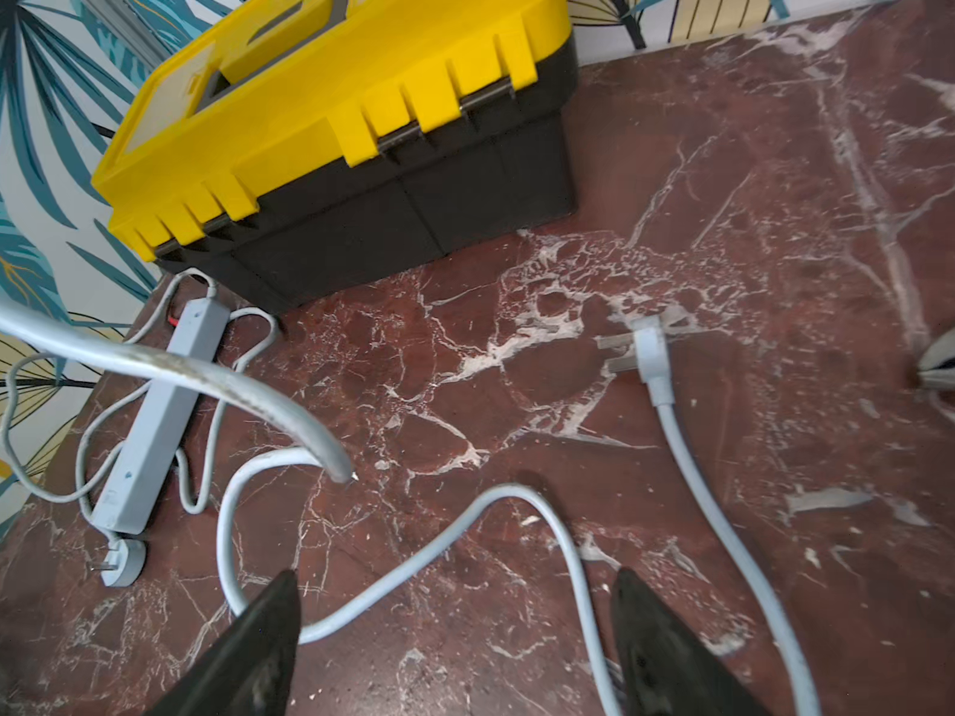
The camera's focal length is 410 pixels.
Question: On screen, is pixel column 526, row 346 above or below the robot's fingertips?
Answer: above

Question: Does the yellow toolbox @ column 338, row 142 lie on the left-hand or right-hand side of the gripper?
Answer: left

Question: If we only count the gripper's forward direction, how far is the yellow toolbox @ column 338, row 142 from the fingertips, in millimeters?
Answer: 217 mm

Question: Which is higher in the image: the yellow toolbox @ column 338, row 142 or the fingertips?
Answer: the yellow toolbox @ column 338, row 142

